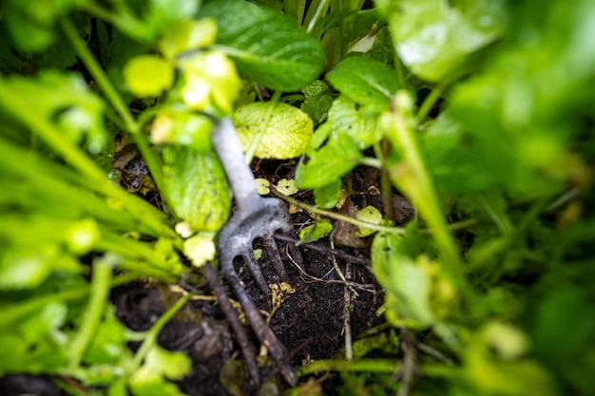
The width of the thin twig at (233, 321) is 8 millimetres.
Of the green stalk at (419, 177) and the metal tool at (251, 230), the more remote from the camera is the metal tool.
Looking through the camera, the thin twig at (233, 321) is about 397 millimetres away.
